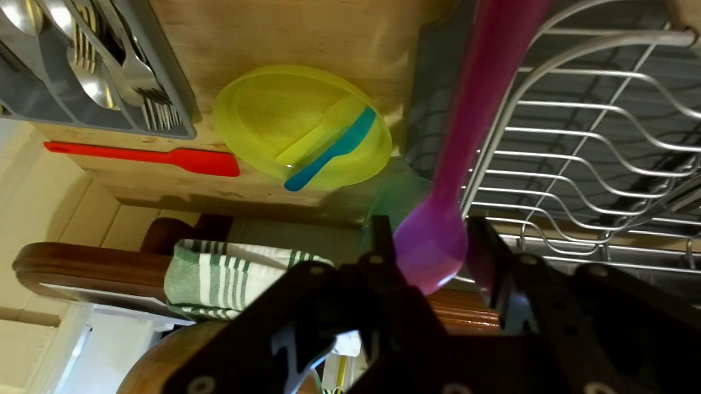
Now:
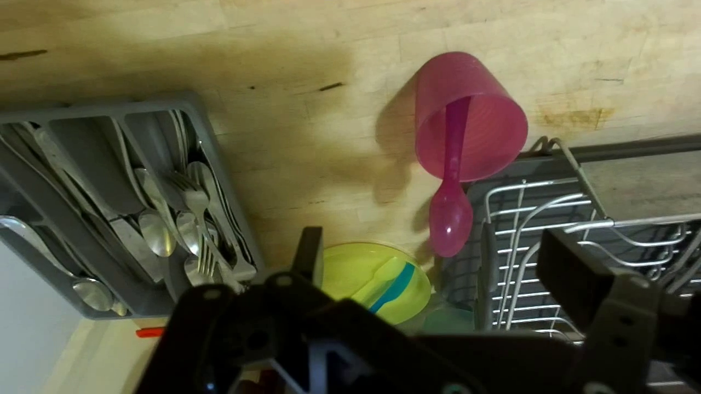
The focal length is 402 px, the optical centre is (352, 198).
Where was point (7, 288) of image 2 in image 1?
out of view
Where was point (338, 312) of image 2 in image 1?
on the gripper
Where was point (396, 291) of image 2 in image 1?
[349, 144]
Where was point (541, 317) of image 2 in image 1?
[519, 205]
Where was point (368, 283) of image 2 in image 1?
[316, 127]
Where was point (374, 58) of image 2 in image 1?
out of view
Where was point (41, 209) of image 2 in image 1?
out of view
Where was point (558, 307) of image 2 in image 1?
[543, 196]
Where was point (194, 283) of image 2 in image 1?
[82, 82]
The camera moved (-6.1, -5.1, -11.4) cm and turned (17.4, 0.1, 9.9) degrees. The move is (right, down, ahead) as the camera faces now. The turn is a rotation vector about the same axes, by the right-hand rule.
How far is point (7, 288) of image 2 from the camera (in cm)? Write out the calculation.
In image 1: out of view, so can't triangulate
Estimated depth ≈ 75.5 cm
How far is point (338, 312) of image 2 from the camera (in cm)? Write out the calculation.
In image 1: it moves with the camera, so can't triangulate
Estimated depth ≈ 9.3 cm
